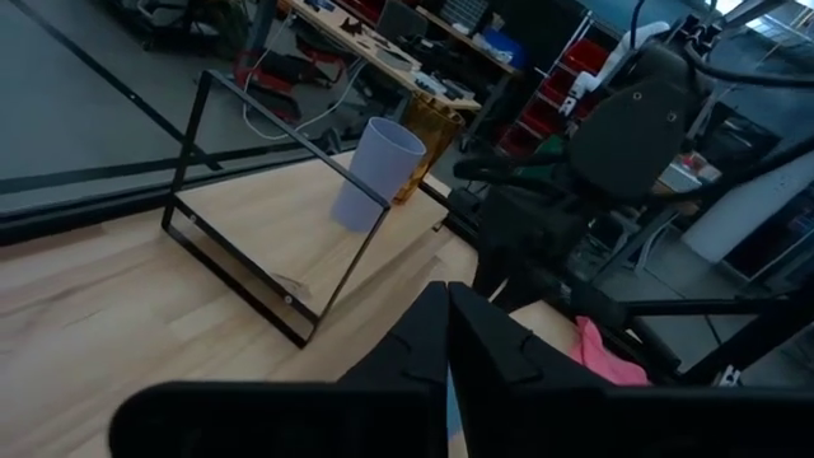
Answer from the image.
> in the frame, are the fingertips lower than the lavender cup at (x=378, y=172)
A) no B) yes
B
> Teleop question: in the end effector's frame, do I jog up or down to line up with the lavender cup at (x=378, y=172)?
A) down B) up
A
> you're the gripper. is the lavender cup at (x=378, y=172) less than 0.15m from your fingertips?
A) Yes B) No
B
